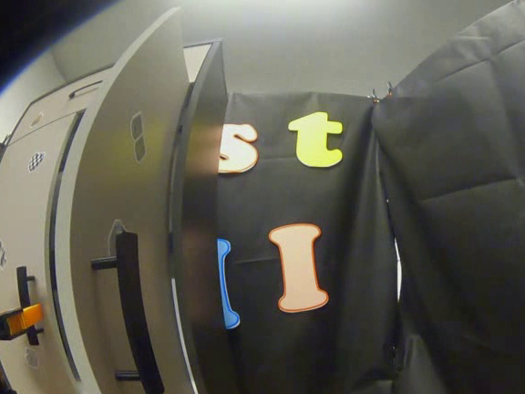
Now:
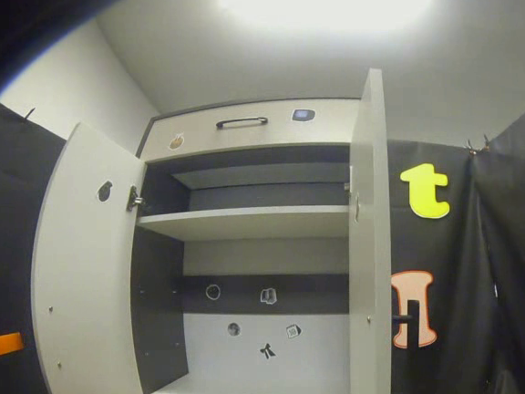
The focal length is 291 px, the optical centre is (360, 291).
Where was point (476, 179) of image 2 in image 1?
[375, 126]
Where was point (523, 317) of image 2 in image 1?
[424, 272]
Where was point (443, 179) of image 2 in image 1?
[337, 126]
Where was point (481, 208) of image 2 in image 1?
[379, 154]
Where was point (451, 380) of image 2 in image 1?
[351, 347]
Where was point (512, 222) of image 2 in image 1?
[408, 165]
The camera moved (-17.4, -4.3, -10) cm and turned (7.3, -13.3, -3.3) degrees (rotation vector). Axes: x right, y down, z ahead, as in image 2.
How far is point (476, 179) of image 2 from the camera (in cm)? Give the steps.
Same point in image 1: (375, 126)
Lens distortion: too large to triangulate
Estimated depth ≈ 110.7 cm
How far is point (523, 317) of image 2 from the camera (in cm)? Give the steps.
Same point in image 1: (424, 272)
Lens distortion: too large to triangulate
Estimated depth ≈ 86.2 cm
